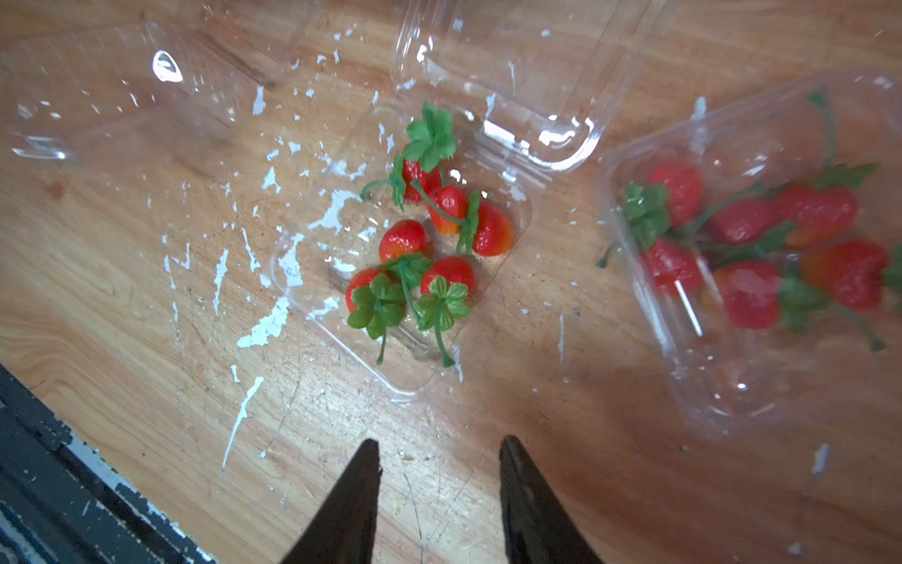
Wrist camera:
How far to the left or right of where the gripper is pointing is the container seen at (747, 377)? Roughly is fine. Right 132 mm.
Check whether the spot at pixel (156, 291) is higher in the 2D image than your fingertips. Yes.
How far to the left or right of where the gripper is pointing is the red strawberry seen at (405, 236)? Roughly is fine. Left 20 mm.
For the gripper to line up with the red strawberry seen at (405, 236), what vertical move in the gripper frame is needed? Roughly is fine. Up 33 mm.
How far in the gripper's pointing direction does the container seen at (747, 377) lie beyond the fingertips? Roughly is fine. 43 mm.
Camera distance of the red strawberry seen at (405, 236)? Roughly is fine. 159 mm.
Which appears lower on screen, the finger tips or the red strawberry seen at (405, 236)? The finger tips.
